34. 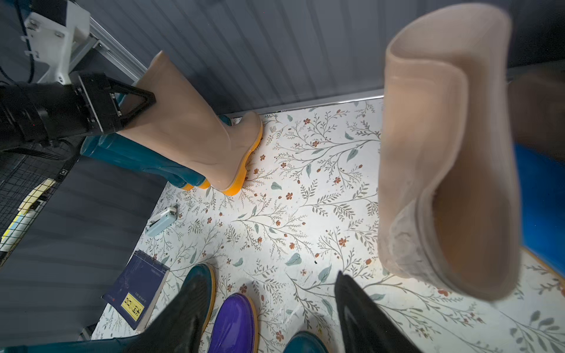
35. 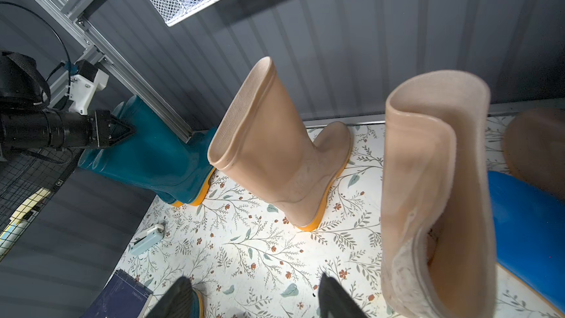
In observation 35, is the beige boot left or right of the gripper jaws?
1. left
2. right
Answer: 2.
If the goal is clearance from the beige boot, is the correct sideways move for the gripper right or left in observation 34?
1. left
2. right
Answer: 1.
